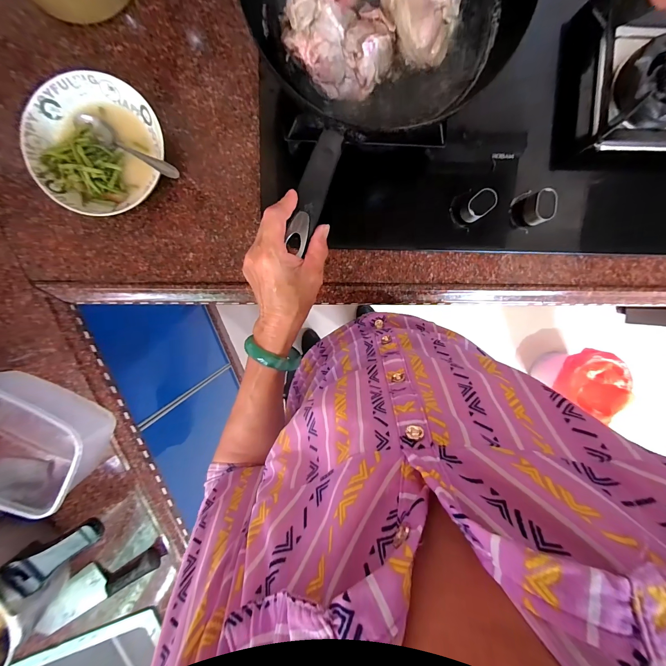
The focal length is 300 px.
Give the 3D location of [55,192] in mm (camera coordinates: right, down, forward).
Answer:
(-400, -202, 425)

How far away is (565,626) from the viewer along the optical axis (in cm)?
11.2

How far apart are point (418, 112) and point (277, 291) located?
1.027 ft

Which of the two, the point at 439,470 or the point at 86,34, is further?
the point at 86,34

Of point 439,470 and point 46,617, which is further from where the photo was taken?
point 46,617

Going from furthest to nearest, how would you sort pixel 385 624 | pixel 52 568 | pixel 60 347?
1. pixel 60 347
2. pixel 52 568
3. pixel 385 624

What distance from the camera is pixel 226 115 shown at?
0.455 meters

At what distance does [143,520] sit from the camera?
0.513 m

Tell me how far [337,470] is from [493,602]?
0.337 ft

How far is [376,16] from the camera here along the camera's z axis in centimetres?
34.1

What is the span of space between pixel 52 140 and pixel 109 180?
9.9cm

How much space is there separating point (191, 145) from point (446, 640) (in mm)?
599

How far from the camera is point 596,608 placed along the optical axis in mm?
107

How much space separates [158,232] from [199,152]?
0.140 meters

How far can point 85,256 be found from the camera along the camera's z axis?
46.7 centimetres

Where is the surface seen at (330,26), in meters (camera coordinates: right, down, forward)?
(-0.003, -0.343, 0.332)

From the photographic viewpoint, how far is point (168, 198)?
463 millimetres

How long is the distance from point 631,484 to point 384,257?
39.8 cm

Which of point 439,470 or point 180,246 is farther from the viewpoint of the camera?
point 180,246

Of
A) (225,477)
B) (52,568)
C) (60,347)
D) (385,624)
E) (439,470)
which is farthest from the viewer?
(60,347)

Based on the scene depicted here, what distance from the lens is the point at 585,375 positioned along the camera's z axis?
1063 mm

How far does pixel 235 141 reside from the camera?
0.459m

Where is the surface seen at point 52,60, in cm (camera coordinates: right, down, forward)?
(-41.0, -39.9, 43.3)
